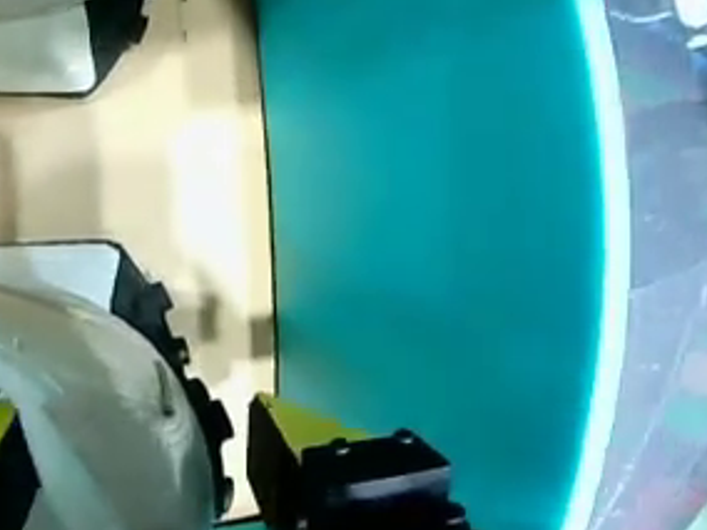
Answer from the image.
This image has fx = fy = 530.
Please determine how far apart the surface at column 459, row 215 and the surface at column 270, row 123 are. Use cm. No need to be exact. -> 10 centimetres or so.
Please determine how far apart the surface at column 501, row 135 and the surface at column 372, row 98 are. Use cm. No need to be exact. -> 5 centimetres or so.
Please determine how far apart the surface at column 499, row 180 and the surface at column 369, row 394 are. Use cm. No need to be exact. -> 7 centimetres or so.
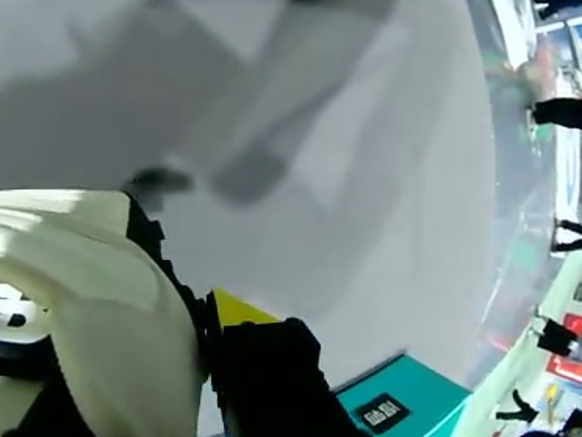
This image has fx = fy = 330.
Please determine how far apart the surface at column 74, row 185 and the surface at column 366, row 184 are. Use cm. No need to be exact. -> 29 centimetres or so.
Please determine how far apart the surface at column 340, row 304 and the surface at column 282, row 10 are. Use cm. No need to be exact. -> 32 centimetres or so.
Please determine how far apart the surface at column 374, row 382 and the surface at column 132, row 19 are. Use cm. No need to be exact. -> 50 centimetres or so.
